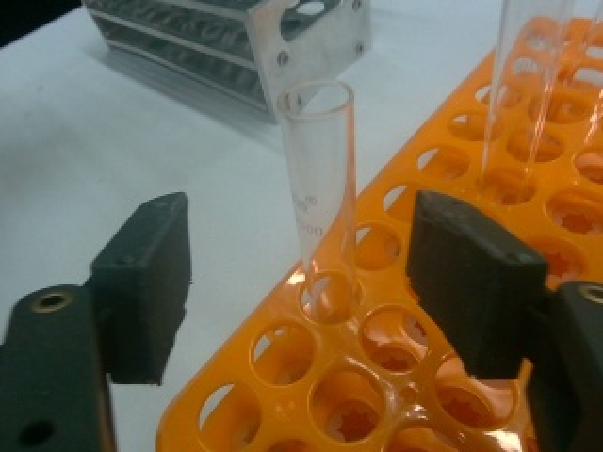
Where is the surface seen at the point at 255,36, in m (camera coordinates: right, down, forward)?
(-0.025, -0.103, 0.221)

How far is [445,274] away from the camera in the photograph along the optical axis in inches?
3.30

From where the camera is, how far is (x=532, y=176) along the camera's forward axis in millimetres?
142

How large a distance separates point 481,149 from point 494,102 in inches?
1.34

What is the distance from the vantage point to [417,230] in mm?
93

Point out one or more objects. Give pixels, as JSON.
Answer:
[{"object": "clear test tube", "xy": [323, 170]}]

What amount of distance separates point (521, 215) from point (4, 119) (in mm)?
401

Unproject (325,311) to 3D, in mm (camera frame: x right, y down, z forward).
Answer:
(7, 26, 124)

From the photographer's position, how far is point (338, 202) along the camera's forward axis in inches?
3.80

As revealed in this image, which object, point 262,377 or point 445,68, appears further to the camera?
point 445,68

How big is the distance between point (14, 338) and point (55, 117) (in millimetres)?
331

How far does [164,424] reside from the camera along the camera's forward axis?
0.11m

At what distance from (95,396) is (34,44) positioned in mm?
523

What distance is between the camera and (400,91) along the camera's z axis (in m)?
0.26

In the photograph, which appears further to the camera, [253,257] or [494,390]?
[253,257]

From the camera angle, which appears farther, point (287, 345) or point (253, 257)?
point (253, 257)

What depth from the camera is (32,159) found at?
29.5 centimetres

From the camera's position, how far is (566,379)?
6.4 centimetres
